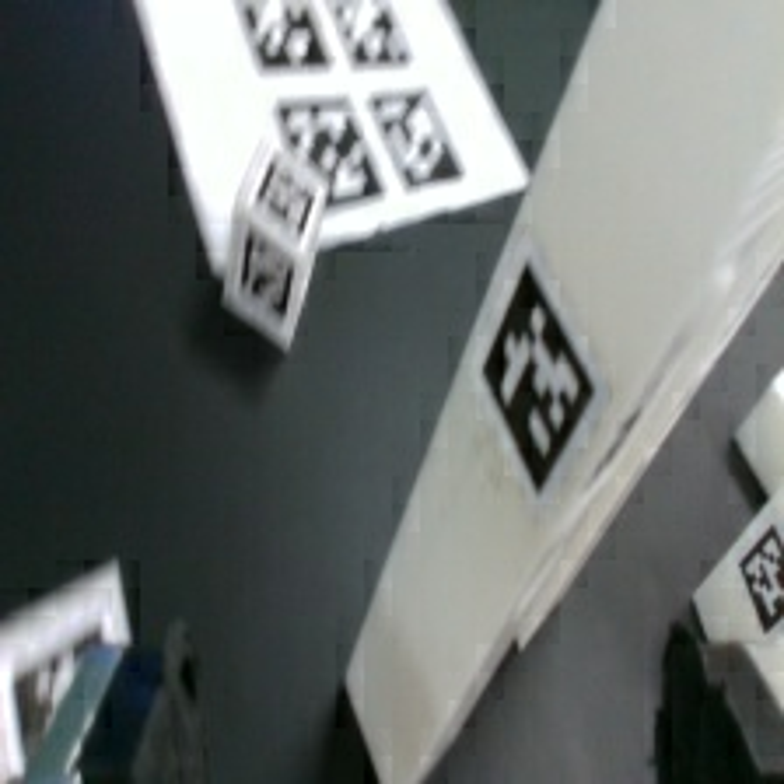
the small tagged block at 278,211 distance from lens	22 centimetres
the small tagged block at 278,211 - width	3 centimetres
